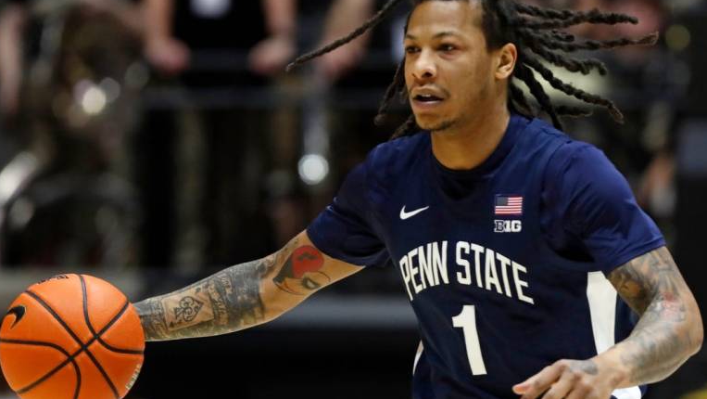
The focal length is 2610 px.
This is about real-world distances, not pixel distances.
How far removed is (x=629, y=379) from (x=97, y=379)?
2193 mm

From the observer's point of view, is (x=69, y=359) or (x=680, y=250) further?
(x=680, y=250)

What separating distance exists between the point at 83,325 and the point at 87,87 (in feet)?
28.2

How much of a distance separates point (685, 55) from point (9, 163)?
526 centimetres

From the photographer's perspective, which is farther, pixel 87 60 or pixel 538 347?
pixel 87 60

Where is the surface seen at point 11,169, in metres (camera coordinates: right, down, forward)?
(-2.29, -0.20, 17.47)

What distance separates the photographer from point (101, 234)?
57.3 feet

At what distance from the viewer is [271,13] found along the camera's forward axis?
1647 cm

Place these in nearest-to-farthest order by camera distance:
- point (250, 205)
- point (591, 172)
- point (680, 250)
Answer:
point (591, 172), point (680, 250), point (250, 205)

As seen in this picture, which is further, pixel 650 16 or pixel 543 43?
pixel 650 16

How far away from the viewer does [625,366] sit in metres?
6.89

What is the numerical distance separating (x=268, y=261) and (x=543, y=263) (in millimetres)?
1628

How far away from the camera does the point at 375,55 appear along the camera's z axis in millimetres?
16672

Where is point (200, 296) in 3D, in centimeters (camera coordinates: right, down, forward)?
(-54, 34, 929)

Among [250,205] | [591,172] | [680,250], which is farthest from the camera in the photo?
[250,205]

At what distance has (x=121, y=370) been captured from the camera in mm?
8571

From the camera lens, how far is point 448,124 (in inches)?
323

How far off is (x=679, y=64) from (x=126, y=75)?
3684mm

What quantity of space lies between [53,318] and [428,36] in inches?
60.2

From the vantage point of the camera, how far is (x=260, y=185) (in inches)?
645

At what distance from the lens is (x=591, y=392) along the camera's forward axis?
661cm

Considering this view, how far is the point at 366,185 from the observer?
29.5ft

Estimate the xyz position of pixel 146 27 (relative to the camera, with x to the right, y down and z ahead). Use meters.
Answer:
(-1.33, -1.11, 16.81)
